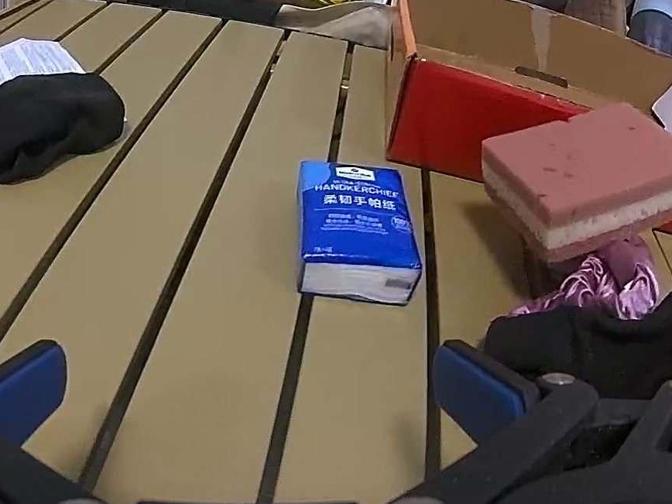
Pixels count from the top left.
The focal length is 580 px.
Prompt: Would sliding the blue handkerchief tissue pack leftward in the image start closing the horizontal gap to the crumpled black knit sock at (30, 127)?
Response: yes

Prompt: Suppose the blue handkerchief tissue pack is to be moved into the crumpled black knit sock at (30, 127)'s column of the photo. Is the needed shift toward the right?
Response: no

